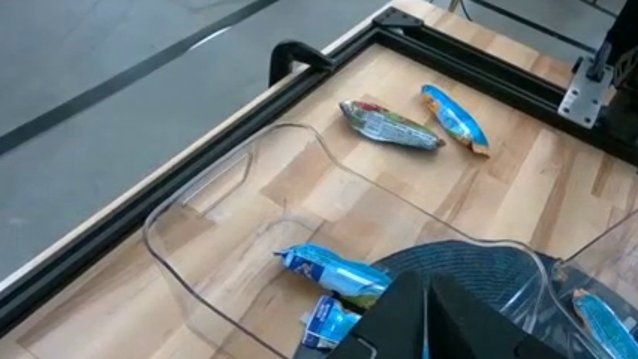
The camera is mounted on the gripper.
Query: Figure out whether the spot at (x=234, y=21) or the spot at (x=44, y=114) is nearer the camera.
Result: the spot at (x=44, y=114)
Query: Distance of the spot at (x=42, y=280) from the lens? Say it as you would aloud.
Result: forty centimetres
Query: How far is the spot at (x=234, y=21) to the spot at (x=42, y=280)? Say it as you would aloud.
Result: two hundred nine centimetres
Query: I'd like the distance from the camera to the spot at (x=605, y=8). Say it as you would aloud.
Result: two hundred ninety-two centimetres
